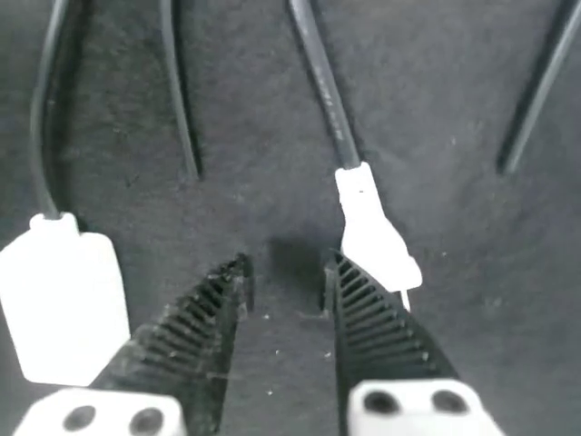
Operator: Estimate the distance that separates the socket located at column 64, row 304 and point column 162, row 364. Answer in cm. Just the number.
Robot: 6.0
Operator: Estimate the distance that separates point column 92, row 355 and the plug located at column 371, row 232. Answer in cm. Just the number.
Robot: 10.3
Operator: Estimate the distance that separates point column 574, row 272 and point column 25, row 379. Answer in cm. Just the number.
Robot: 20.6
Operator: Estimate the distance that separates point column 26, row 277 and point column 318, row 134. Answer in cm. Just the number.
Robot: 9.7
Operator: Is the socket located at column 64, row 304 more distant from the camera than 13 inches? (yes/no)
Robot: no
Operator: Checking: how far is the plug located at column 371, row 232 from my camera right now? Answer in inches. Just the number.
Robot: 5.1
